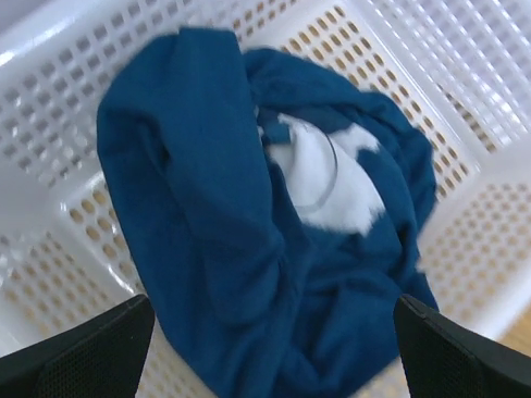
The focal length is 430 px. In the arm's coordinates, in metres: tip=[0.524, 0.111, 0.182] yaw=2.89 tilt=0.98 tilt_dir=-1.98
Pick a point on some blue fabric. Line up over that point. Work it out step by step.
Blue fabric: pixel (275, 305)
Spot straight below the gripper: (241, 298)
Gap right in the picture: about 0.021 m
Gap up in the picture: about -0.004 m
Picture right, in the arm's axes = (cos(yaw), sin(yaw)) = (cos(2.89), sin(2.89)) = (-0.969, 0.249)
Picture up, in the arm's axes = (-sin(yaw), cos(yaw)) = (-0.249, -0.969)
Move = gap right * picture right + gap up * picture up = 0.021 * (-0.969, 0.249) + (-0.004) * (-0.249, -0.969) = (-0.019, 0.009) m
Target = tip + move = (0.524, 0.111) + (-0.019, 0.009) = (0.505, 0.120) m
Length of the move = sqrt((-0.019)^2 + 0.009^2) = 0.021 m
Lined up already (within 0.02 m)? 0.021 >= 0.02, so no
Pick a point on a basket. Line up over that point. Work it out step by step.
Basket: pixel (495, 66)
Spot straight below the gripper: (241, 298)
Gap right in the picture: about 0.171 m
Gap up in the picture: about 0.154 m
Picture right, in the arm's axes = (cos(yaw), sin(yaw)) = (cos(2.89), sin(2.89)) = (-0.969, 0.249)
Picture up, in the arm's axes = (-sin(yaw), cos(yaw)) = (-0.249, -0.969)
Move = gap right * picture right + gap up * picture up = 0.171 * (-0.969, 0.249) + 0.154 * (-0.249, -0.969) = (-0.204, -0.107) m
Target = tip + move = (0.524, 0.111) + (-0.204, -0.107) = (0.320, 0.004) m
Length of the move = sqrt((-0.204)^2 + (-0.107)^2) = 0.230 m
Lined up already (within 0.02 m)? 0.230 >= 0.02, so no
